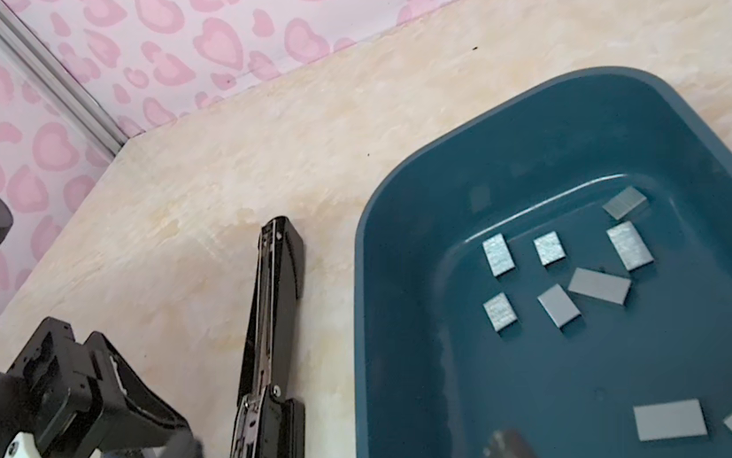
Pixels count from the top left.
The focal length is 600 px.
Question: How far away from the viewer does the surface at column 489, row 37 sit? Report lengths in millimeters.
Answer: It's 498 millimeters away.

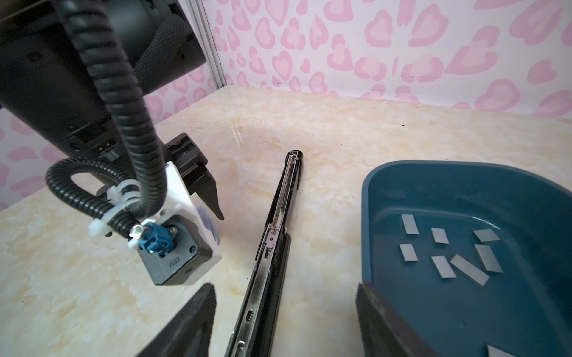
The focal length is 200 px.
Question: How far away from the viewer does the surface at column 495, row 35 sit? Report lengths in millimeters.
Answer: It's 343 millimeters away.

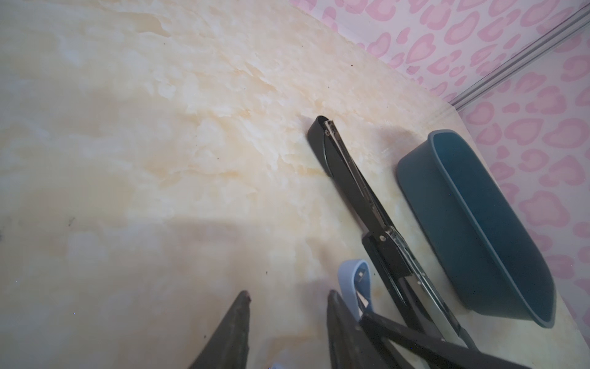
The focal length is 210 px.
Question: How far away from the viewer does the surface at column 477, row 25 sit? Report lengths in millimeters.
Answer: It's 513 millimeters away.

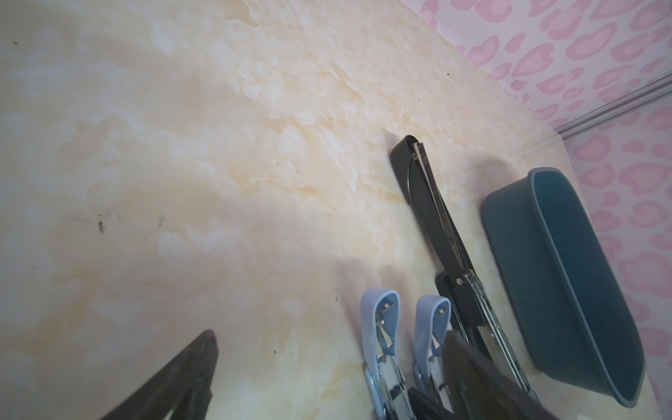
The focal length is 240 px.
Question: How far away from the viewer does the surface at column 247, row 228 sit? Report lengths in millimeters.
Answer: It's 163 millimeters away.

